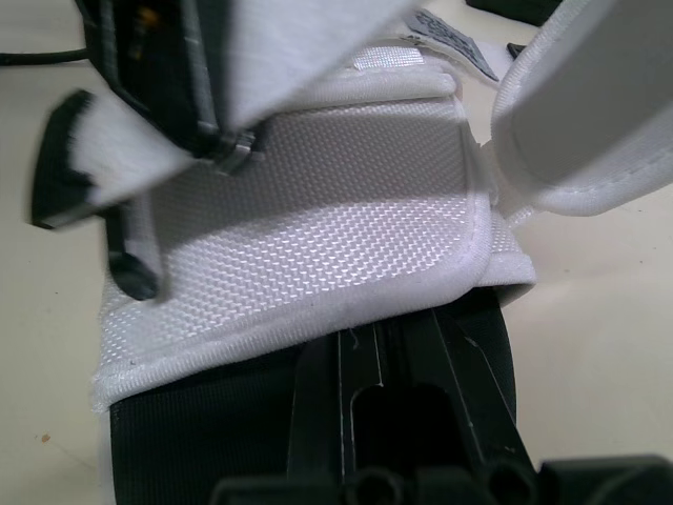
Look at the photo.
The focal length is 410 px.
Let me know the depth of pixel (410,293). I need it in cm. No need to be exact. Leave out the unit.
7
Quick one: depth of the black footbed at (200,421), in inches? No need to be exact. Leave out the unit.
3
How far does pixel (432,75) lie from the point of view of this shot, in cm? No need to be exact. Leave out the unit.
11
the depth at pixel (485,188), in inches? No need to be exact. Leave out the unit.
4
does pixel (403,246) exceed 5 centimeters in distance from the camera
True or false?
True
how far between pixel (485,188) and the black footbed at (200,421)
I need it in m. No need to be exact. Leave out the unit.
0.08
